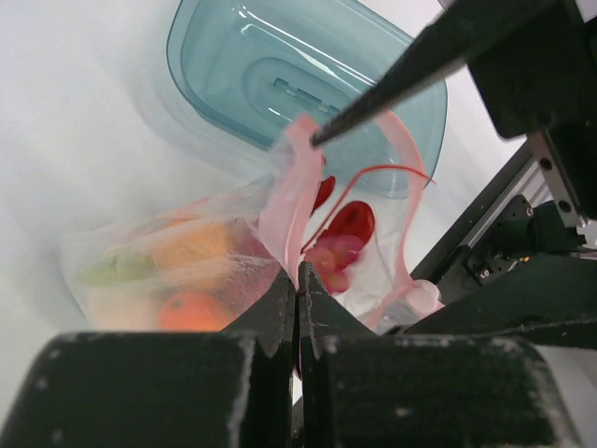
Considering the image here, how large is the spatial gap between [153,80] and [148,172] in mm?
117

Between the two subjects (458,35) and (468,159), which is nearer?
(458,35)

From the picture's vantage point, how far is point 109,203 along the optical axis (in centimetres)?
39.8

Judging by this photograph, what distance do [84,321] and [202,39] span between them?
0.36 m

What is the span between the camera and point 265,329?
0.273 feet

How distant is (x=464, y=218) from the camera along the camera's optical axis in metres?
0.61

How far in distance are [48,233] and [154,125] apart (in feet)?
0.54

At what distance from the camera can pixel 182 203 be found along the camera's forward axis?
1.406 feet

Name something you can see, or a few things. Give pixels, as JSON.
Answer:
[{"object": "pink zipper strip", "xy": [291, 201]}]

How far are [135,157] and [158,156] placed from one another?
0.02 m

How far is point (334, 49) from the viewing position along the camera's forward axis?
0.54 metres

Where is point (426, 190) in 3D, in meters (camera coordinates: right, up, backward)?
(0.200, 0.058, -0.582)

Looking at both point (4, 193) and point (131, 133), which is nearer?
point (4, 193)

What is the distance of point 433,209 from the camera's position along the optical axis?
58.1 cm

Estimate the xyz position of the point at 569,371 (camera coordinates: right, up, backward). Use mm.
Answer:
(467, -251, -630)

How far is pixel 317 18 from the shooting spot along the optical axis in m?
0.51

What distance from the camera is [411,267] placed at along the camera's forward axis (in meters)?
0.54

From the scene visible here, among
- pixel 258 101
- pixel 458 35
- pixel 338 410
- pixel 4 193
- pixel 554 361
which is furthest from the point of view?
pixel 554 361
